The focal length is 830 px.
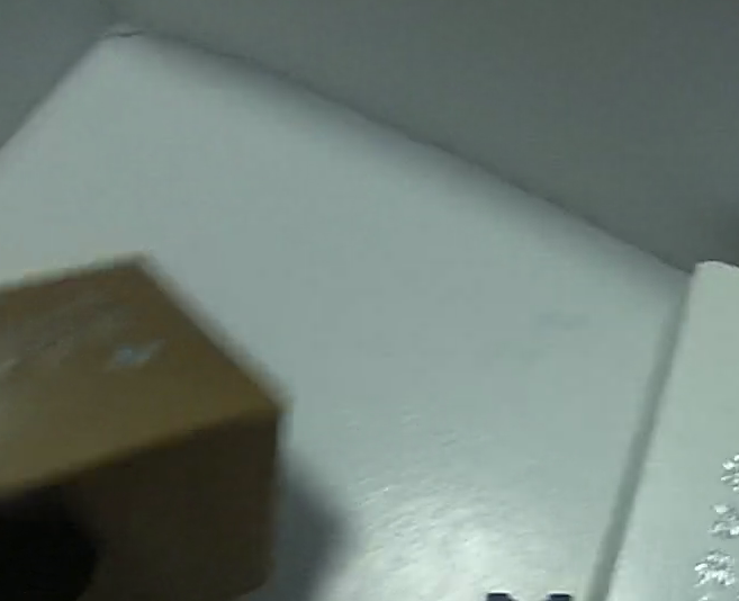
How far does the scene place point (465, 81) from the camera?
0.193m

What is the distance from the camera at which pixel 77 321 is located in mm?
143

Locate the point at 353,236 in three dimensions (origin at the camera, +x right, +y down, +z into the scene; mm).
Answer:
(-4, -17, 223)

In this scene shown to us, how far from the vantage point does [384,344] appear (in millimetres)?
209

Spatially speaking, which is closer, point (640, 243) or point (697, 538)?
point (697, 538)

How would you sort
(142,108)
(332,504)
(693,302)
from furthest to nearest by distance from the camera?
1. (142,108)
2. (332,504)
3. (693,302)

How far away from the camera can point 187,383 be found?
133 millimetres

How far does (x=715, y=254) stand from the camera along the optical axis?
0.189m

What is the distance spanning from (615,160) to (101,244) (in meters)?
0.143

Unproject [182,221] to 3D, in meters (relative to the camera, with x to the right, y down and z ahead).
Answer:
(-0.053, -0.023, 0.234)

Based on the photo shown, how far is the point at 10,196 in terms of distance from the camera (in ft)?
0.815

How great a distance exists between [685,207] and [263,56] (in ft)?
0.419

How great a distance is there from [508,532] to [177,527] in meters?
0.084

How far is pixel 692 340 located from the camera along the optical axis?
17.1cm

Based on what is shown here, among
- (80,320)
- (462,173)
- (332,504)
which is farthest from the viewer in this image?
(462,173)

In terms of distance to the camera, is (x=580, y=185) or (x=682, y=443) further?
(x=580, y=185)

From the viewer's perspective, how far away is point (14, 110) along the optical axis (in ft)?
0.831

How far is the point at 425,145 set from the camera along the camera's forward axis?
0.229m

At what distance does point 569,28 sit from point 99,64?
0.170 meters

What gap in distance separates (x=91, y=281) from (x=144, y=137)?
0.349 ft

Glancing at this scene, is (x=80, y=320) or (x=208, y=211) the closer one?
(x=80, y=320)

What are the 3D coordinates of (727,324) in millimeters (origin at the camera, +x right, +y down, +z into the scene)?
(76, 4, 170)

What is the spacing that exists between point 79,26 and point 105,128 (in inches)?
1.61
